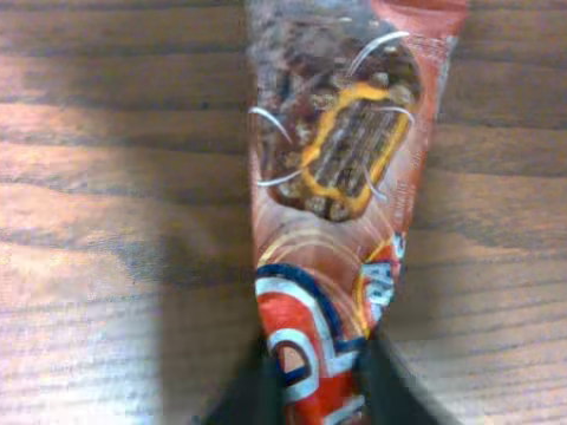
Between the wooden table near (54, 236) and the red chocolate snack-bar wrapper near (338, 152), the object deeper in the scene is the wooden table.
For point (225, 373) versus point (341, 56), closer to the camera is point (341, 56).
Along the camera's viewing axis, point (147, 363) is 10.3 cm out.
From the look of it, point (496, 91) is 10.4 cm from the camera.
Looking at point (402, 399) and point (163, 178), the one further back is point (163, 178).
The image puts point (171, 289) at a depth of 10.3 cm.
